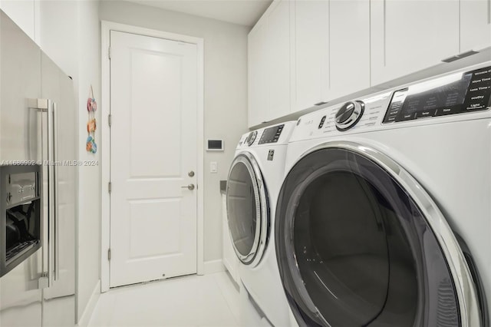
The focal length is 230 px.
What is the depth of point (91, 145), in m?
1.708
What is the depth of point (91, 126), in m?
1.733
